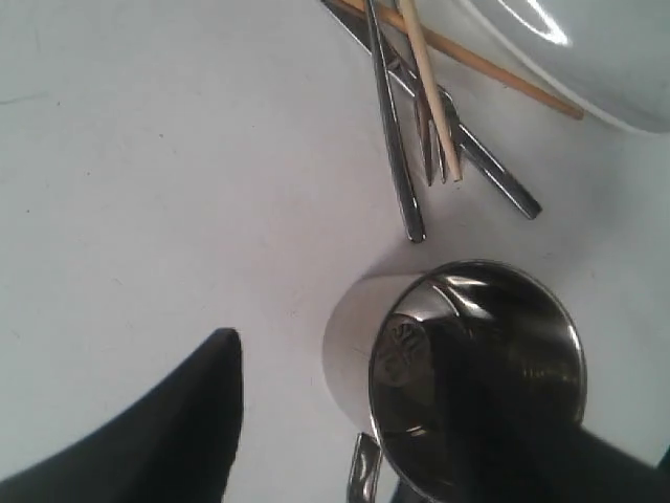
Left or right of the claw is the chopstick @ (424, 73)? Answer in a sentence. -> Pretty sure it's right.
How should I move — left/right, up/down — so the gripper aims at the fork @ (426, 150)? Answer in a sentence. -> Go 4.5 cm right and 1.7 cm up.
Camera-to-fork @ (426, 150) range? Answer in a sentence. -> It's roughly 26.3 cm from the lens.
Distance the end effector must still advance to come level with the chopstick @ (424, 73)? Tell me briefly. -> Around 16.4 cm forward.
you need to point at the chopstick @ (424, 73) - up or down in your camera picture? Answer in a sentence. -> I'd say up.
